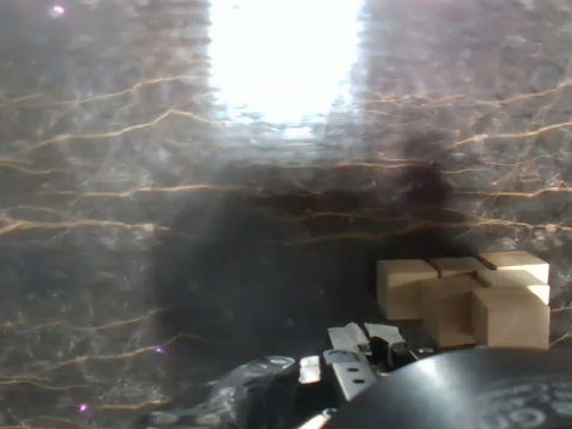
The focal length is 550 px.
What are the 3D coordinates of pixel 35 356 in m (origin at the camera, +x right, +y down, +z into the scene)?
(-0.168, 0.095, 0.365)

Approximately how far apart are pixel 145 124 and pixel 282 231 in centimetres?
10.9

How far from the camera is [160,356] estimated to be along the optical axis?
1.208ft

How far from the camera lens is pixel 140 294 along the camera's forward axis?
35.9 centimetres

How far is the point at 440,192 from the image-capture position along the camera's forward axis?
353mm

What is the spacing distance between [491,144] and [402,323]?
0.422 ft

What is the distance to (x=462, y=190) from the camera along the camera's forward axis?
1.159 ft

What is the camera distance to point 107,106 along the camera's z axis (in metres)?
0.335

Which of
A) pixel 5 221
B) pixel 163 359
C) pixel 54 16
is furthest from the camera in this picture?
pixel 163 359

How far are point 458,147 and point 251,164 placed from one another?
5.09 inches

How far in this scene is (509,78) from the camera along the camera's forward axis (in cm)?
34.1

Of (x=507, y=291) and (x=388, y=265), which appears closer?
(x=507, y=291)

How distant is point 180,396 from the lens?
1.228 feet

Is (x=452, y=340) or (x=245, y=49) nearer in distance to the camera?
(x=452, y=340)

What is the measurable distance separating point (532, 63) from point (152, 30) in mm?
230

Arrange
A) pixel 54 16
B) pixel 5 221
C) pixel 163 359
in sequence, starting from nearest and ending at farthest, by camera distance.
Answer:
pixel 54 16, pixel 5 221, pixel 163 359

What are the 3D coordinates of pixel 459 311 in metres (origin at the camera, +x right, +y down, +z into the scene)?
(0.096, 0.054, 0.309)

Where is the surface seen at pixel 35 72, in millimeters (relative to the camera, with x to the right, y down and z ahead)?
(-151, -86, 329)

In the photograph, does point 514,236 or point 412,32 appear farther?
point 514,236

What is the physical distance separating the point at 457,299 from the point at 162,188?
188 mm

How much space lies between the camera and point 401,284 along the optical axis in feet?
1.094

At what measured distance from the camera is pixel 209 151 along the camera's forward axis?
0.343 meters

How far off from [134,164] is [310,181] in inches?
4.39
